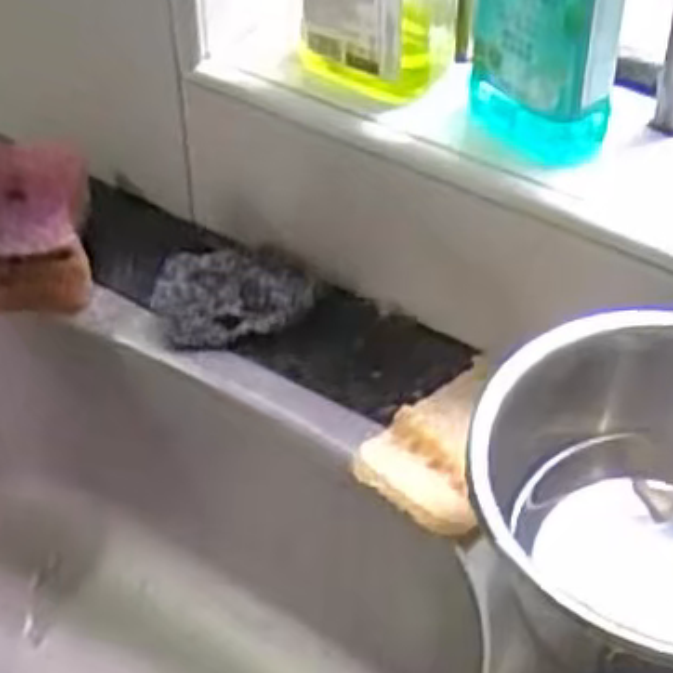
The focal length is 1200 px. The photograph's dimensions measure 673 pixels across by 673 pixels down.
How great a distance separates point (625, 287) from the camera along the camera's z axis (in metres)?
0.555

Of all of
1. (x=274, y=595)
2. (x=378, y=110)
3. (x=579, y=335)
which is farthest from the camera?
(x=274, y=595)

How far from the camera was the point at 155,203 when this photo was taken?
73.8 centimetres

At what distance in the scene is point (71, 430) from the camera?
2.468ft

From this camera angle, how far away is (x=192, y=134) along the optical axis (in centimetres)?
68.8

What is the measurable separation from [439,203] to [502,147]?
1.66 inches

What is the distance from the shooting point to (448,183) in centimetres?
59.3

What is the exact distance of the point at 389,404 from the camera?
0.603m

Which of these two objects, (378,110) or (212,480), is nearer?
(378,110)

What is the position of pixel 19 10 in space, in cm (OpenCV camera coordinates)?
(-18.9, -19.6, 73.6)

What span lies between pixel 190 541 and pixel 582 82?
351mm

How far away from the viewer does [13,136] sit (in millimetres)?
790

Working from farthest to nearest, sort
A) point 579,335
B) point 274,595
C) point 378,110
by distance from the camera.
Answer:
point 274,595 → point 378,110 → point 579,335

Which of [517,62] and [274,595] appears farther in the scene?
[274,595]

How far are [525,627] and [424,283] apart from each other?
196mm

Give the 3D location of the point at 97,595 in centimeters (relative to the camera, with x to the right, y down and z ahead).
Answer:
(-14.0, 15.3, 73.4)

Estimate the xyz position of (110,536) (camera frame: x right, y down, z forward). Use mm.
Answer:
(-133, 118, 737)

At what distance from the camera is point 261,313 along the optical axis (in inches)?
25.39

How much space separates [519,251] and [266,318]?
13.9 centimetres

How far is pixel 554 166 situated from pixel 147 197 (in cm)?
27.0

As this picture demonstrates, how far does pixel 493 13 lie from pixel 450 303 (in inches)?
6.11

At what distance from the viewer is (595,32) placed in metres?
0.539

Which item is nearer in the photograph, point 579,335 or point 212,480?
point 579,335
